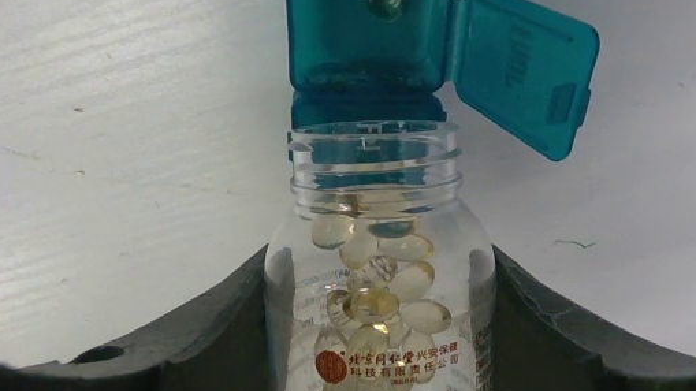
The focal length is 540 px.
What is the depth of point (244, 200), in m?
0.17
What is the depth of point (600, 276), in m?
0.21
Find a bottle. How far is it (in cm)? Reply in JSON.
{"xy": [380, 259], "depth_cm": 10.4}
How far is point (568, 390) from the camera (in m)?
0.07
